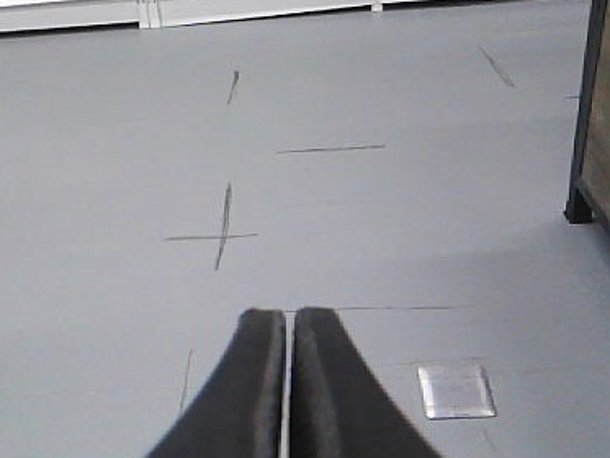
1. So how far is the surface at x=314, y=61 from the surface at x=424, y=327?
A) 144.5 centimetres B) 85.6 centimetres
A
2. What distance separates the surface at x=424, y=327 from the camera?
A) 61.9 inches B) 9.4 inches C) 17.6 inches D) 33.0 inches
A
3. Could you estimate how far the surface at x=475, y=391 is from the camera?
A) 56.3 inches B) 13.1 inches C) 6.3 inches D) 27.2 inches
A
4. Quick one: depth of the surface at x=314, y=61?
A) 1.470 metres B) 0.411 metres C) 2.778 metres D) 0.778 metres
C
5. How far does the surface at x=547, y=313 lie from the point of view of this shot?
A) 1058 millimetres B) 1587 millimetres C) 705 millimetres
B
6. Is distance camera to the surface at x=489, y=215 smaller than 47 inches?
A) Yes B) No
B
